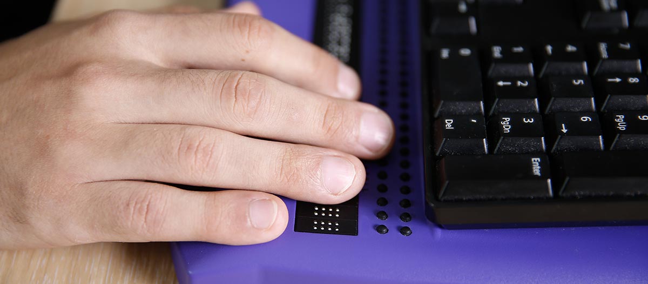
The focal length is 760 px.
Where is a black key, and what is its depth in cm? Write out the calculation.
Pixel: (494, 177)
Edge pixels: (437, 178), (548, 176)
Apparent size = √((548 − 437)² + (178 − 176)²) = 111 px
Real size ≈ 3.6 cm
Distance from the camera = focal length × real size / apparent size = 760 × 3.6 / 111 = 24.6 cm
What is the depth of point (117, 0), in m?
0.355
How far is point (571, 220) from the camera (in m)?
0.252
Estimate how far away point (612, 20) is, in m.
0.285
